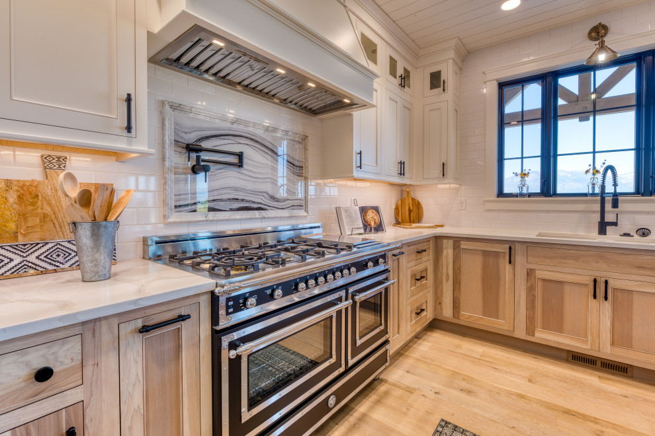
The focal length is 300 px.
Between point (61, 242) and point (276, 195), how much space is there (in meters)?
1.22

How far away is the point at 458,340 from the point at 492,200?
1458 mm

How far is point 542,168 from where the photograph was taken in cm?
299

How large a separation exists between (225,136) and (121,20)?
75cm

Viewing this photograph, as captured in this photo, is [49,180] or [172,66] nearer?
[49,180]

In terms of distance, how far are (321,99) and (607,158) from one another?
103 inches

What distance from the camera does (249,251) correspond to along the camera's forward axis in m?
1.73

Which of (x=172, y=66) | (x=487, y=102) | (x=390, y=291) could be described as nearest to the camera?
(x=172, y=66)

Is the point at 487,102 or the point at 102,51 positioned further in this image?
the point at 487,102

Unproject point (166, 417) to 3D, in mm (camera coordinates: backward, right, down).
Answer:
(-1025, -542, 674)

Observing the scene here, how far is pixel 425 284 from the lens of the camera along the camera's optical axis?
2.72 metres

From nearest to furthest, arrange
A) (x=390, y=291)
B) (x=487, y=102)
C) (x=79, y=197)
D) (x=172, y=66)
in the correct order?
(x=79, y=197)
(x=172, y=66)
(x=390, y=291)
(x=487, y=102)

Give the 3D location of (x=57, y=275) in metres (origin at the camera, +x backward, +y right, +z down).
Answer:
(-1.20, -1.06, 0.23)

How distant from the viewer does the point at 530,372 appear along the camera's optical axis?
224 centimetres

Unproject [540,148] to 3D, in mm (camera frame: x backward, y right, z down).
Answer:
(-3018, 2107, -685)

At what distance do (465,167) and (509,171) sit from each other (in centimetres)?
43

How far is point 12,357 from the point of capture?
2.43ft

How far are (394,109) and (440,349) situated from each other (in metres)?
2.22

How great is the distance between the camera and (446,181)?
3.14 metres

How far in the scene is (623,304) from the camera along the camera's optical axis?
6.97 feet

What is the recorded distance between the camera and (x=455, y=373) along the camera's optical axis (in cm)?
220

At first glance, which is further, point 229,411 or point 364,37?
point 364,37

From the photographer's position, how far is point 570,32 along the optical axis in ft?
9.18
